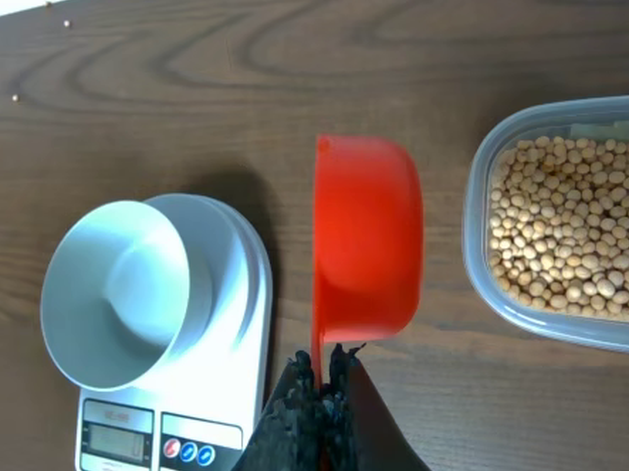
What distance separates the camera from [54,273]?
1.023 ft

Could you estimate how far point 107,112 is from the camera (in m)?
0.443

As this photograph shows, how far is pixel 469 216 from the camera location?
23.6cm

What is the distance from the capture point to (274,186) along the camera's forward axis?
0.362 meters

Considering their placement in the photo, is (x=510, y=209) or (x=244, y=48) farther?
(x=244, y=48)

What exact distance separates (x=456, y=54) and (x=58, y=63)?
408 mm

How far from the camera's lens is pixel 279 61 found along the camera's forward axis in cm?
38.6

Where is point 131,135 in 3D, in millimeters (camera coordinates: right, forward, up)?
(-170, 426, 93)

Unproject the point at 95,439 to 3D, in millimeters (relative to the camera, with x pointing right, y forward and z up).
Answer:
(-166, 347, -155)

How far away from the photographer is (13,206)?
0.460 meters

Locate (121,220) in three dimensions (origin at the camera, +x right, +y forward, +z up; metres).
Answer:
(-0.132, 0.314, 0.010)

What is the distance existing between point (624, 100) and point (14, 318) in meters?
0.499

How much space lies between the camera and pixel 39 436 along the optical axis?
38.8cm

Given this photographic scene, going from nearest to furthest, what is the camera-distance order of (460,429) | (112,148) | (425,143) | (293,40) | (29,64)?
(460,429), (425,143), (293,40), (112,148), (29,64)

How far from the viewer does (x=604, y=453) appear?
25.5 cm

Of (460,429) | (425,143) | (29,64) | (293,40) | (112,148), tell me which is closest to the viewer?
(460,429)

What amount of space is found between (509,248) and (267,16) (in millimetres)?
293

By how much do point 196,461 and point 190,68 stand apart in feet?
1.070

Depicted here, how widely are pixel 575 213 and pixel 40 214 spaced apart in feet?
1.484

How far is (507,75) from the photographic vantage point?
1.044 ft

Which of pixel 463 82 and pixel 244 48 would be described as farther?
pixel 244 48

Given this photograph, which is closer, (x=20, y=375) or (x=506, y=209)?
(x=506, y=209)

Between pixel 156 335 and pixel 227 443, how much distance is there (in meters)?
0.088
